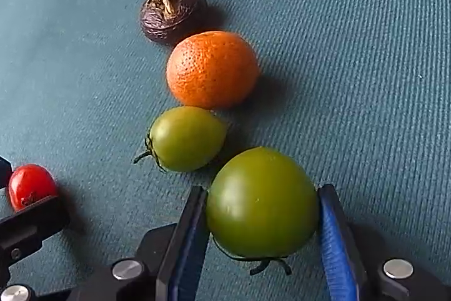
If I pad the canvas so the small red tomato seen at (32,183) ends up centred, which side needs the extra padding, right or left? left
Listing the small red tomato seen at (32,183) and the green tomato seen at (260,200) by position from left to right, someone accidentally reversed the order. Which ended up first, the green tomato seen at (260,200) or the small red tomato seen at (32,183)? the green tomato
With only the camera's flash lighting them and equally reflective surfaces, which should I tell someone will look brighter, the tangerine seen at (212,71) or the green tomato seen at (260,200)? the green tomato
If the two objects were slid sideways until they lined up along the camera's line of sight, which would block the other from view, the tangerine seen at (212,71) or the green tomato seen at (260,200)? the green tomato
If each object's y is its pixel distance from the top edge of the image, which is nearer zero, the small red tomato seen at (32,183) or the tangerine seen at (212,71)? the tangerine
